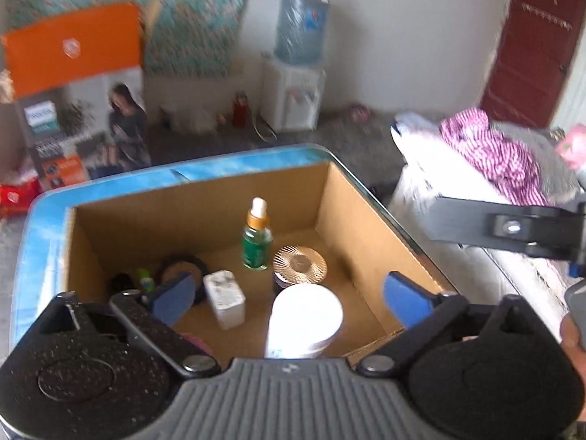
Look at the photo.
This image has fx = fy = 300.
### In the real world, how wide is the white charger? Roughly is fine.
It's about 3 cm across.

